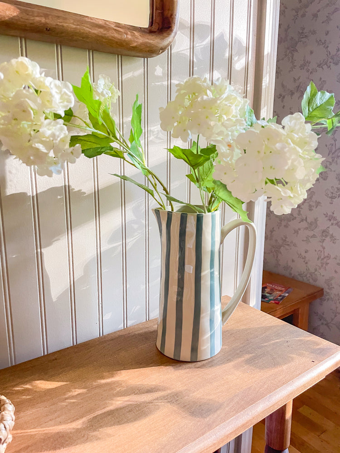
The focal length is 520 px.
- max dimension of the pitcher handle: 8 inches
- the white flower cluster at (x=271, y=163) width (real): 6 inches
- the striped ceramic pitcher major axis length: 10 inches
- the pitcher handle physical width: 3 inches
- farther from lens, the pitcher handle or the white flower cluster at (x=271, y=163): The pitcher handle
